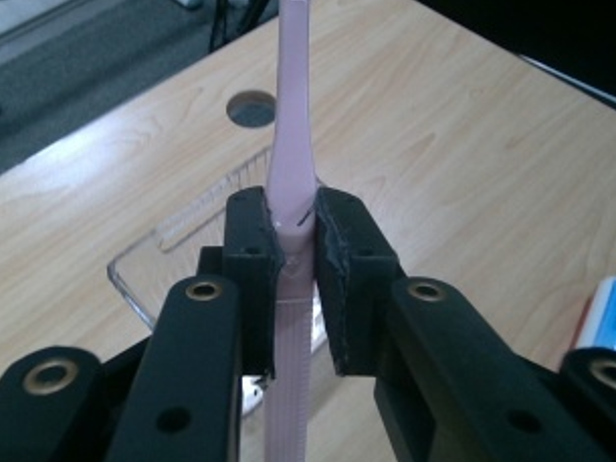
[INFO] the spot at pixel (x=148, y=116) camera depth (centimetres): 38.5
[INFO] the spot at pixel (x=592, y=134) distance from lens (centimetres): 42.0
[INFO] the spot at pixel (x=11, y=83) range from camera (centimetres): 119.4
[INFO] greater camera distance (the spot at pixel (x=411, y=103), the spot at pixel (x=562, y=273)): spot at pixel (x=411, y=103)
